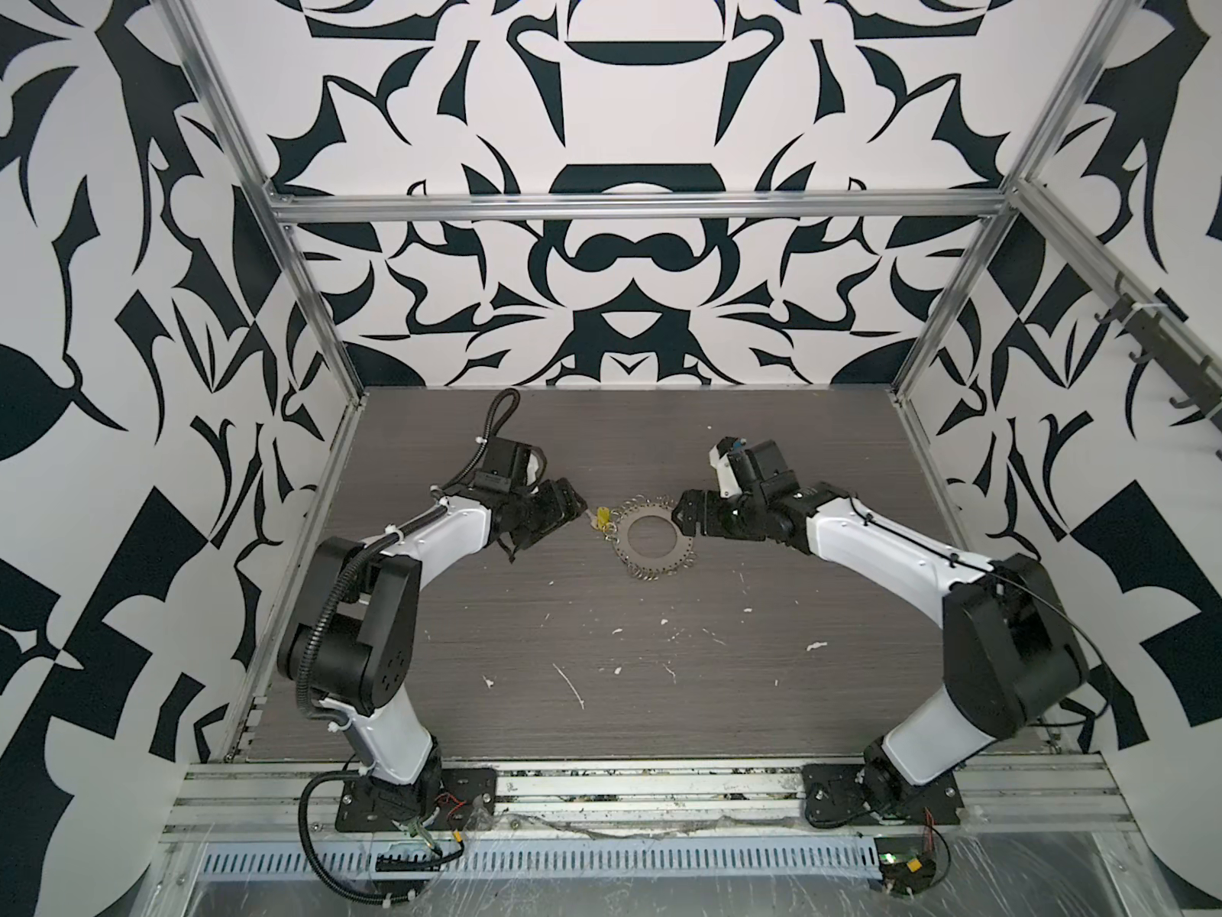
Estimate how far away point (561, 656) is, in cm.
88.6
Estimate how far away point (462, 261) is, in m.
1.045
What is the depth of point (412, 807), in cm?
68.5
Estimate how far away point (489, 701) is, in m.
0.847
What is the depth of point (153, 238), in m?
0.717
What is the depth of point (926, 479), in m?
1.131
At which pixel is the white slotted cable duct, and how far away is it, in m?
(548, 859), 0.716 m
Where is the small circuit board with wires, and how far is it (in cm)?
(906, 864), 71.8 cm
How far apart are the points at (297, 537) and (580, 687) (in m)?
0.594
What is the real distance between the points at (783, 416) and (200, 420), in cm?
105.5
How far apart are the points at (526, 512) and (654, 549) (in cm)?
27.3
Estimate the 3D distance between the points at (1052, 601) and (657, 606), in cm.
55.1
